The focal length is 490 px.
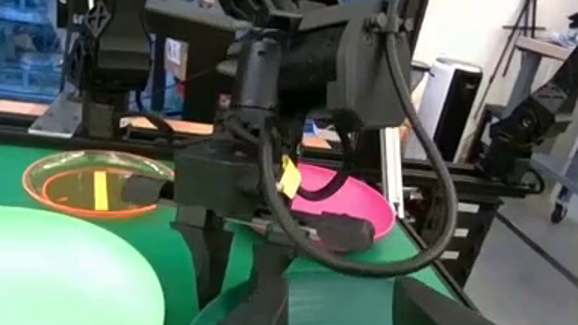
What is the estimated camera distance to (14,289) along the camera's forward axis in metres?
0.33

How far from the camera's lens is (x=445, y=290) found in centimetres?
46.9

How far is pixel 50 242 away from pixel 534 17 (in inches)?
125.87

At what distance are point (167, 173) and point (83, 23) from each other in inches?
7.79

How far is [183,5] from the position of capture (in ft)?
3.38

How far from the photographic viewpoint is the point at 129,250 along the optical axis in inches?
14.20

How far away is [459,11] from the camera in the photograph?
2.95 m

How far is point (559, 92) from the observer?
2.333 ft

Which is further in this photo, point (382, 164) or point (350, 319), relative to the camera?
point (382, 164)

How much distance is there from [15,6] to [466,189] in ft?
9.71

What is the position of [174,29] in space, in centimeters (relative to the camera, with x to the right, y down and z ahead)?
(-21.8, -25.1, 96.4)

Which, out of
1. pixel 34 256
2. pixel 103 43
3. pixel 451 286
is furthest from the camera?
pixel 103 43

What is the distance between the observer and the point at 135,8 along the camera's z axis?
559 millimetres

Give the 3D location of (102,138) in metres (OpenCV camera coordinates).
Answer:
(-0.235, -0.029, 0.623)

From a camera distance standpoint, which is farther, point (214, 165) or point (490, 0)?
point (490, 0)

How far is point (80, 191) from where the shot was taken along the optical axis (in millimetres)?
515

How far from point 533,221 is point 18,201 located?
2.80m

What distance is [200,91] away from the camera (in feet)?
3.27

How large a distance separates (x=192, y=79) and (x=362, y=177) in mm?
444

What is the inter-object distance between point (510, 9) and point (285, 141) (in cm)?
308.0

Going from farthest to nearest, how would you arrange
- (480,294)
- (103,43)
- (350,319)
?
(480,294) → (103,43) → (350,319)

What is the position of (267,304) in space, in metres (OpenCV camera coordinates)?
(-0.004, 0.026, 0.088)

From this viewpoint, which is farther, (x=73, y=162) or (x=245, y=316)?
(x=73, y=162)
